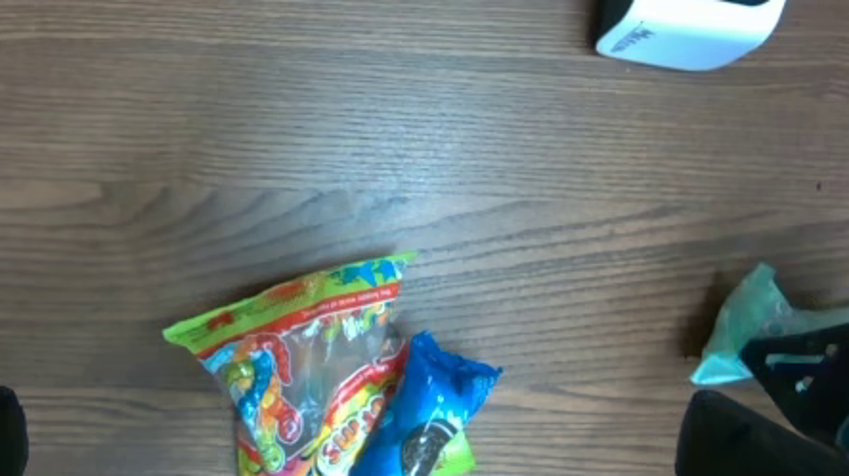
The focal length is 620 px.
Q1. How deep is the blue Oreo pack relative to the fingertips, in the gripper's pointing direction (millimetres)?
A1. 194 millimetres

Q2. Is the blue Oreo pack on the gripper's right or left side?
A2. Right

Q3. how much further forward from the gripper tips to the gummy bag at column 758, row 314
(Unit: millimetres)
A3. 240 millimetres

Q4. I'm aiming for the gummy bag at column 758, row 314: left or right from here?
A4. Right

